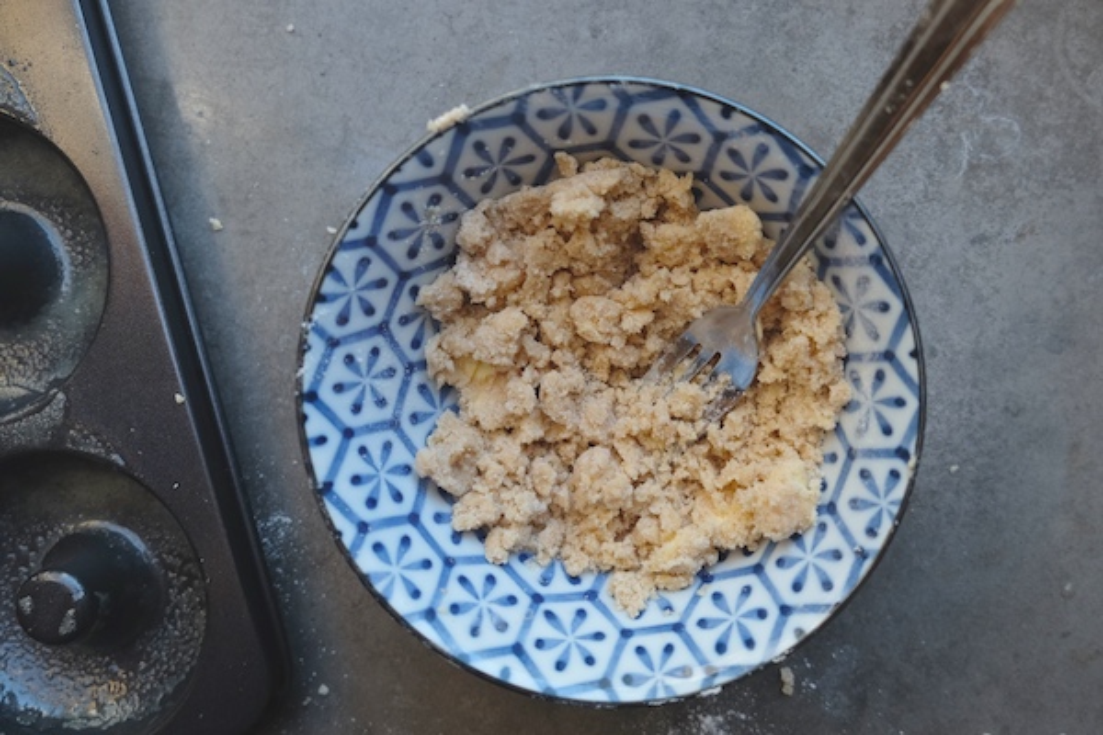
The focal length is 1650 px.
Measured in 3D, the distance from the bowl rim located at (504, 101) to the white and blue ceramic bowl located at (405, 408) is 83 mm.
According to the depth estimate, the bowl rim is 403 mm from the camera.
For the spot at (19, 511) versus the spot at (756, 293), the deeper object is the spot at (19, 511).
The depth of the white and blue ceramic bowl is 425 mm.
